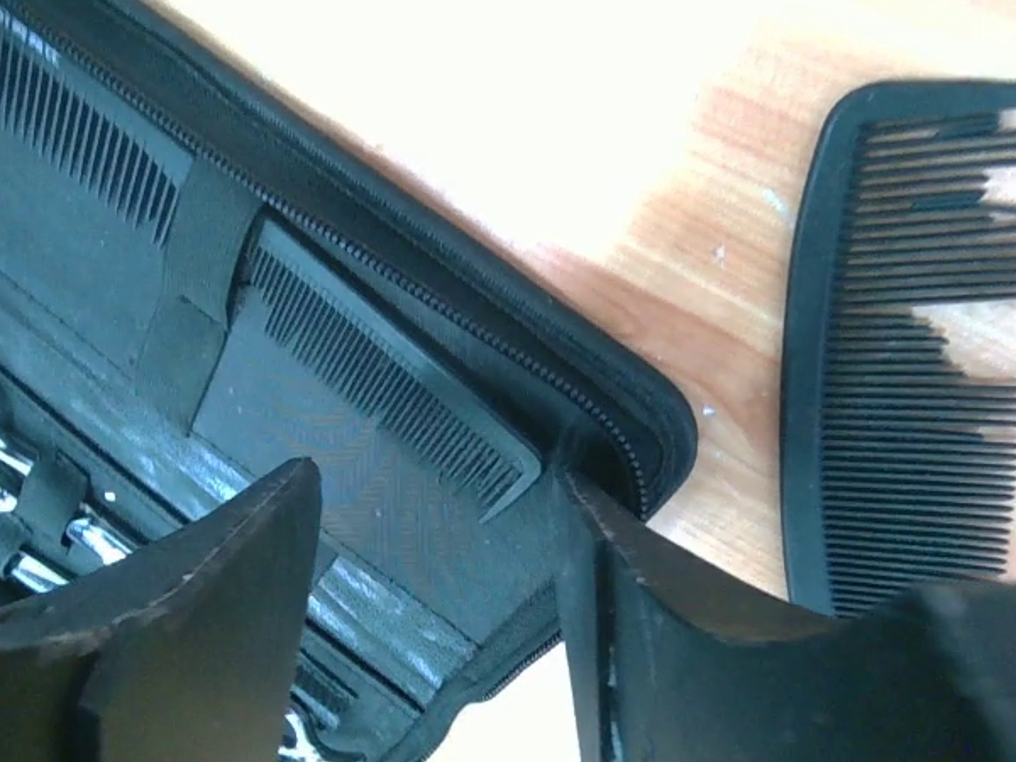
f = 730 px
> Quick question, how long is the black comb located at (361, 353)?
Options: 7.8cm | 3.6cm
7.8cm
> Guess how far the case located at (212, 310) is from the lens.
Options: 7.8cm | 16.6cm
16.6cm
